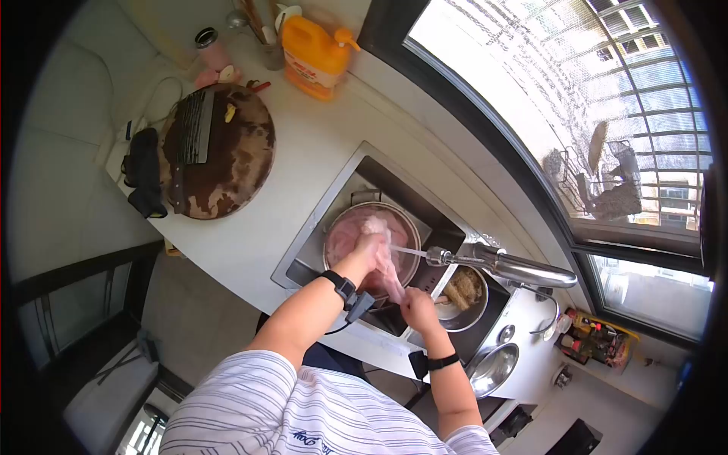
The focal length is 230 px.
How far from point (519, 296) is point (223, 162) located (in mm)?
1015

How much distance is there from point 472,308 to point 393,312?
297 mm

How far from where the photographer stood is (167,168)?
0.404m

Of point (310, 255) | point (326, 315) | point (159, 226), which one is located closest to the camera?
point (326, 315)

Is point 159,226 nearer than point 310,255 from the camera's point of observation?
Yes

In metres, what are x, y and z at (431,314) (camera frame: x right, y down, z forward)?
(0.153, 0.204, 0.481)

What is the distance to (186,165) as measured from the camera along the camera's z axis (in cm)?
41.6

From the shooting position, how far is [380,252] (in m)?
0.531

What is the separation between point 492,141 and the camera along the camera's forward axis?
16.23 inches

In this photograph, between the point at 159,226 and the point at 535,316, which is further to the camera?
the point at 535,316

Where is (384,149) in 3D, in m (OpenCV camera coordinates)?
(0.051, -0.179, 0.544)

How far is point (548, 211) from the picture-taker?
0.453 metres

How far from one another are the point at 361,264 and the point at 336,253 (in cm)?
28.1

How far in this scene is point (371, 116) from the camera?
0.515 metres

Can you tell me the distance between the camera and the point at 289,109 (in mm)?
487

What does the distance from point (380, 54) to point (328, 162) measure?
10.68 inches

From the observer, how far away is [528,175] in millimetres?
421

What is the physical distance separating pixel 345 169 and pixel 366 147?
76mm

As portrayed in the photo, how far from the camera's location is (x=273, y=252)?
1.697 feet

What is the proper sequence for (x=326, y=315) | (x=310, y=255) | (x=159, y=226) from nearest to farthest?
(x=326, y=315)
(x=159, y=226)
(x=310, y=255)

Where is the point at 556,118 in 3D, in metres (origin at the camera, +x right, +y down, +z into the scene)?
(0.622, -0.339, 0.499)

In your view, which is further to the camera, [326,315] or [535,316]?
[535,316]

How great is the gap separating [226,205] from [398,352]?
60.0cm
